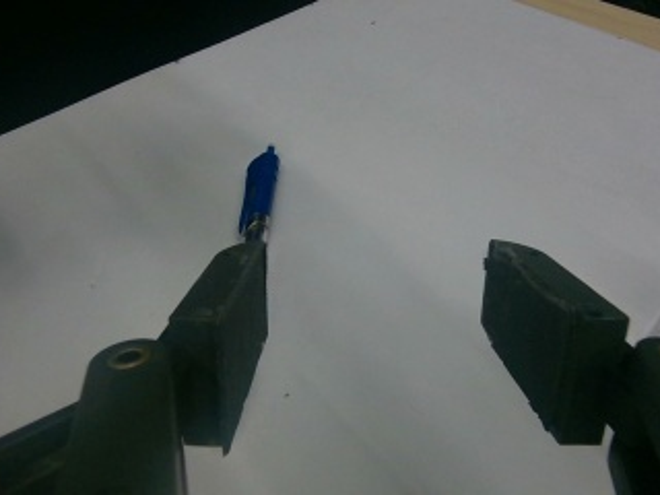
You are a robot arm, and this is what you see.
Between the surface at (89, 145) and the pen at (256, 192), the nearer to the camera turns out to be the pen at (256, 192).
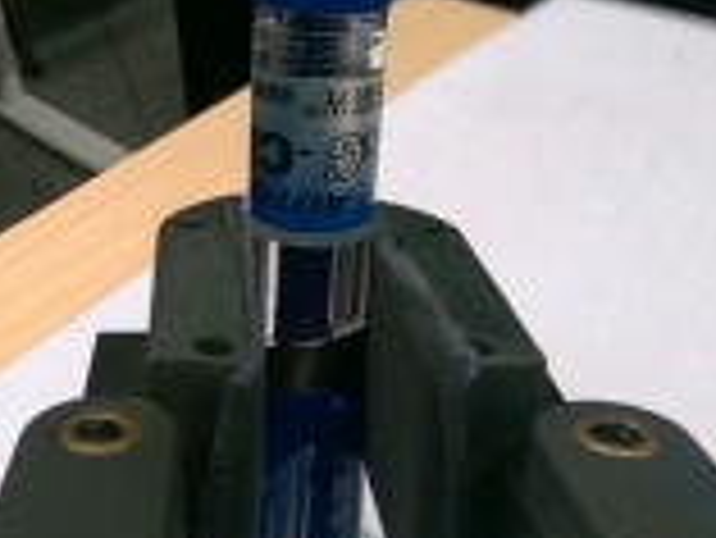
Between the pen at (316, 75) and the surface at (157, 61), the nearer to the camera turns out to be the pen at (316, 75).
